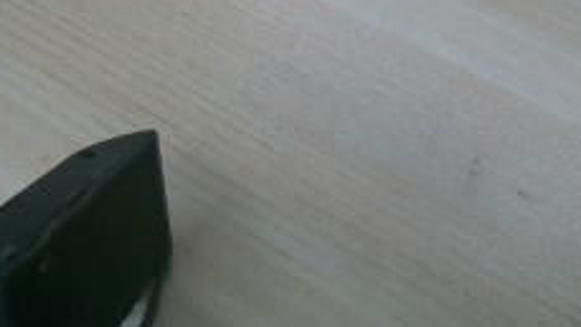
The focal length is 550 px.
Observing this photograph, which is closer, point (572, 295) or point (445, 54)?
point (572, 295)

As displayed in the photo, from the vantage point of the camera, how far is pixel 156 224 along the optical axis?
9.7 cm

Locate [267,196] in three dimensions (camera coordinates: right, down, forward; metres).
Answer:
(-0.005, 0.007, 0.132)

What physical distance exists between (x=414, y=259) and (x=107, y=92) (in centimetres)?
8.8

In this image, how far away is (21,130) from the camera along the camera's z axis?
0.489 ft

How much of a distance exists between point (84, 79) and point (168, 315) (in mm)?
66

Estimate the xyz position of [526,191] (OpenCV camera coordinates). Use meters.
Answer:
(0.054, 0.007, 0.121)

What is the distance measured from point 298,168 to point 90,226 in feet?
0.204

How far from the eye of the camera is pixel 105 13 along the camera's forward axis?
0.158 metres

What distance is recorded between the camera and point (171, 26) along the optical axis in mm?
153

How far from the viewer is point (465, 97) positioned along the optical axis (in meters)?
0.131

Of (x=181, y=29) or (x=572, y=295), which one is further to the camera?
(x=181, y=29)

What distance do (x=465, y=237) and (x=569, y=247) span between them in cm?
2.3

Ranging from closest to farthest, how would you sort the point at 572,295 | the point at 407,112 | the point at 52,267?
the point at 52,267 → the point at 572,295 → the point at 407,112

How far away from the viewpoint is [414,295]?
118mm

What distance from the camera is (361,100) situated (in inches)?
5.35

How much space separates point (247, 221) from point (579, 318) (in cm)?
7.5

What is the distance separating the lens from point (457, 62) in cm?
13.5

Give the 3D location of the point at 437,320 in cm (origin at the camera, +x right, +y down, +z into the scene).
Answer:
(3.1, 3.3, 11.6)

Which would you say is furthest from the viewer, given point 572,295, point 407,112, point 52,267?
point 407,112

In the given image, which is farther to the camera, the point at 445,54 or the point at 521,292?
the point at 445,54

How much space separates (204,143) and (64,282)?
69 millimetres

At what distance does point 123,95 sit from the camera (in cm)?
14.8
